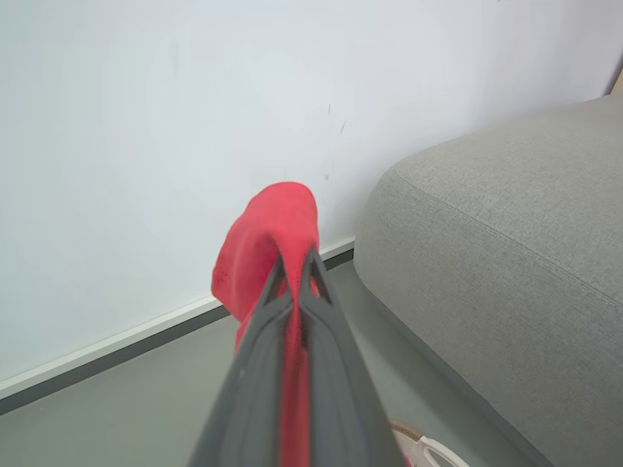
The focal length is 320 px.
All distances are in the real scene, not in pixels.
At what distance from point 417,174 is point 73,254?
51.7 cm

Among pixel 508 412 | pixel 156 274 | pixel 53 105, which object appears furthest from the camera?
pixel 156 274

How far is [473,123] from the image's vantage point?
2.650 ft

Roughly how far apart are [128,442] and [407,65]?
79.6 cm

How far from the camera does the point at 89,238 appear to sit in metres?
0.418

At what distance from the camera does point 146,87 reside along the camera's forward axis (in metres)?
0.374

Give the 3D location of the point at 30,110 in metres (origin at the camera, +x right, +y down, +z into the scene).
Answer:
(-0.306, -0.135, 0.318)

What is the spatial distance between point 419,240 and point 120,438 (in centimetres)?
54.0

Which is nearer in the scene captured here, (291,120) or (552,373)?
(552,373)

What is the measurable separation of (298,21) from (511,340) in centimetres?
50.0

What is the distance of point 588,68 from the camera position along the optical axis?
1026 mm

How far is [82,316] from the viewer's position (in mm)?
464

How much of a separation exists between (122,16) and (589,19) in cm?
117.0

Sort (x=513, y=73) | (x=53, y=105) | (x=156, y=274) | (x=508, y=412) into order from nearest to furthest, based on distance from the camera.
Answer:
(x=53, y=105) → (x=508, y=412) → (x=156, y=274) → (x=513, y=73)

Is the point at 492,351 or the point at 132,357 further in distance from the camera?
the point at 132,357

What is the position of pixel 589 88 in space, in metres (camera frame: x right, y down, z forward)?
(0.973, -0.508, 1.114)

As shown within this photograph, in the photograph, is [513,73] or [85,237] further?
[513,73]

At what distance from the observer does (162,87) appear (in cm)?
38.5

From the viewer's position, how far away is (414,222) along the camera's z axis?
0.464 metres

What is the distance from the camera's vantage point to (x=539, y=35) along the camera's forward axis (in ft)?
2.542

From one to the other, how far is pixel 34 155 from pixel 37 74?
0.290ft

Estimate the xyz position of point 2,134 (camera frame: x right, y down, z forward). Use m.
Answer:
(-0.335, -0.109, 0.312)

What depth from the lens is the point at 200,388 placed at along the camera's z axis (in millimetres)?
515
